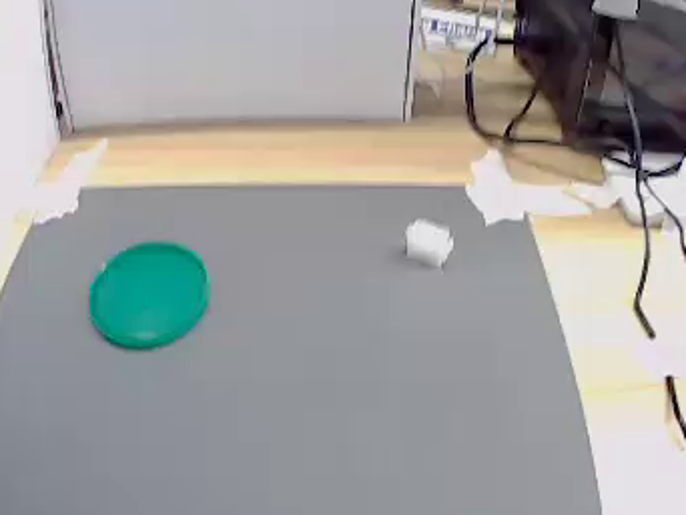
the spot at pixel (510, 133) vs the lid at (147, 293) farther	spot at pixel (510, 133)
the spot at pixel (305, 285) vs the spot at pixel (356, 391) farther	spot at pixel (305, 285)
the terminal at (430, 243) vs the spot at pixel (41, 125) farther	spot at pixel (41, 125)
the spot at pixel (227, 239) vs the spot at pixel (460, 419) farther	spot at pixel (227, 239)
the spot at pixel (169, 33) depth from viewpoint (m)	0.432
